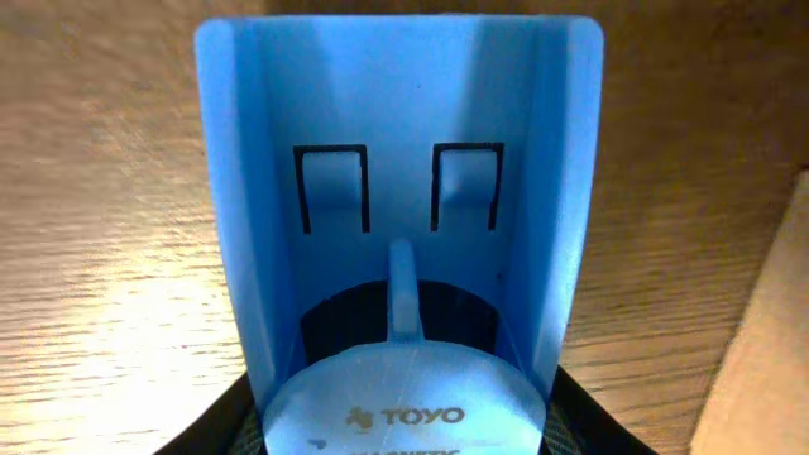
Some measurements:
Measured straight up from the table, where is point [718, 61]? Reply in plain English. Its height is 0.000 metres.
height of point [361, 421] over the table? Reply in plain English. It's 0.031 metres up.
